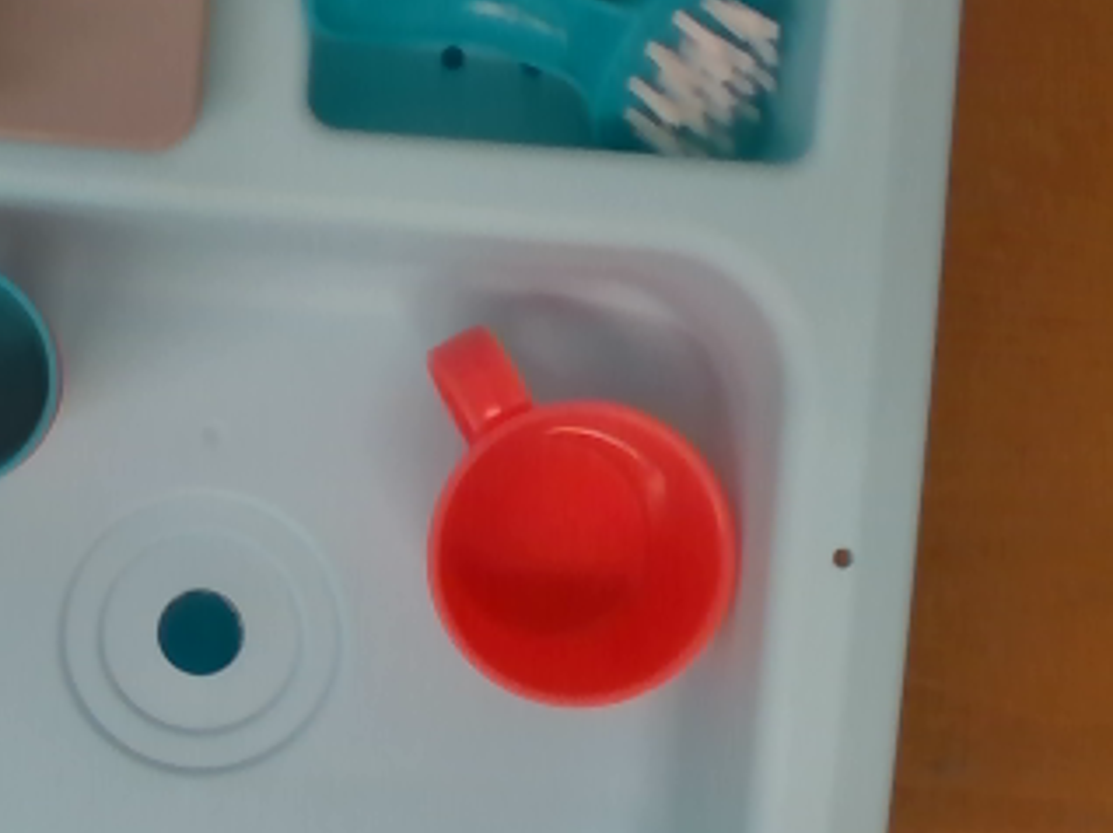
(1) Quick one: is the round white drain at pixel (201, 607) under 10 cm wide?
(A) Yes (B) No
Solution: A
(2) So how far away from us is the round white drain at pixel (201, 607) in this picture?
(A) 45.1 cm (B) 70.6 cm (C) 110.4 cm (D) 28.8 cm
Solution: A
